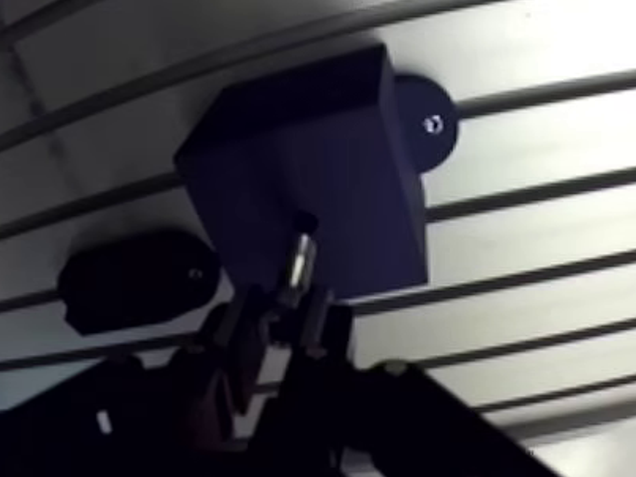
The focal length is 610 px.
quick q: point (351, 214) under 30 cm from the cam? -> yes
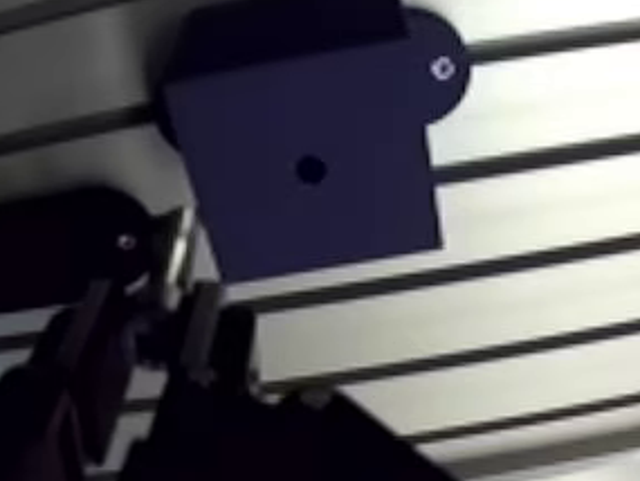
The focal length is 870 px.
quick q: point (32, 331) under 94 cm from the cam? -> yes
